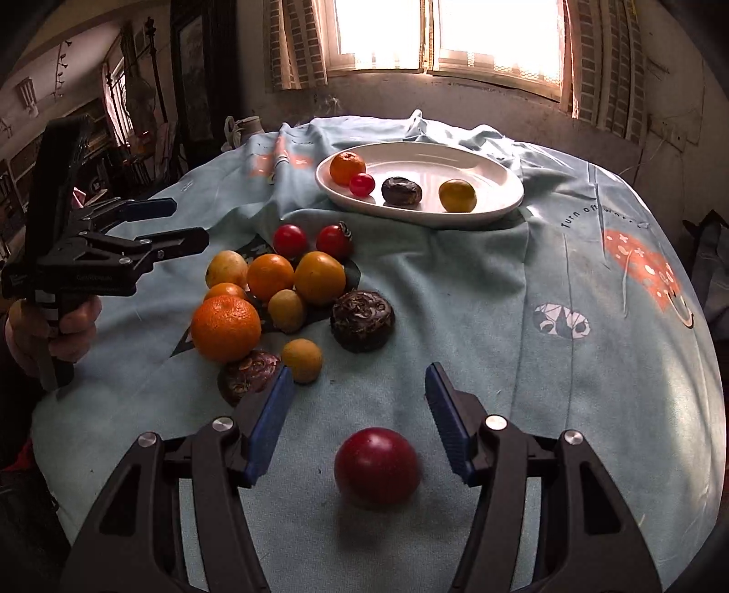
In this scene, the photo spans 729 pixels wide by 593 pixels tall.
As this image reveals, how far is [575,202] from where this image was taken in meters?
0.294

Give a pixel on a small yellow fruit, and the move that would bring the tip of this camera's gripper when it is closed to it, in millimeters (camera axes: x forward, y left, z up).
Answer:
(302, 359), offset (27, 35, 1)

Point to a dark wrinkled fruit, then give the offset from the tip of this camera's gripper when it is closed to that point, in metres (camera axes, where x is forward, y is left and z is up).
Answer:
[244,372], offset (0.018, 0.068, -0.006)

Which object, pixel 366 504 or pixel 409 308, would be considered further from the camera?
pixel 409 308

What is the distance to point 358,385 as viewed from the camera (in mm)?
162

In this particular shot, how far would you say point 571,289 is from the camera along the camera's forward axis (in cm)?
18.7

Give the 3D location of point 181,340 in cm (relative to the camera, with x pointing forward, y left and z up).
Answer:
(19.0, 14.4, -3.5)

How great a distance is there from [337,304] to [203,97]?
179.3cm

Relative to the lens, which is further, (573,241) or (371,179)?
(371,179)

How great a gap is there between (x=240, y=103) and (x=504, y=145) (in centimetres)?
154.7

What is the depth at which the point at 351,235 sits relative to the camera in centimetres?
24.8

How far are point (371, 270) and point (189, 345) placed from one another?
15.9 cm

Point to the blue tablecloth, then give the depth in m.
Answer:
(524,365), 0.155 m

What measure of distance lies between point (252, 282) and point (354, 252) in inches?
3.64

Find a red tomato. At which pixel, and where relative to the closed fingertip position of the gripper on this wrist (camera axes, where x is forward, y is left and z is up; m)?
(377, 466), offset (-0.031, -0.006, -0.032)

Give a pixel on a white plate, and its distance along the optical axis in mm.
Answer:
(497, 171), 328 mm

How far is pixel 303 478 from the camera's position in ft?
0.402

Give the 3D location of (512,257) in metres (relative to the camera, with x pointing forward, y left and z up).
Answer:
(0.217, -0.132, 0.035)

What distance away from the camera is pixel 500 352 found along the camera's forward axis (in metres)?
0.165

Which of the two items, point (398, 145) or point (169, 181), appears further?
point (169, 181)

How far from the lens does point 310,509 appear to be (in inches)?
4.32

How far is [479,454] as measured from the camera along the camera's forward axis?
2.55 inches
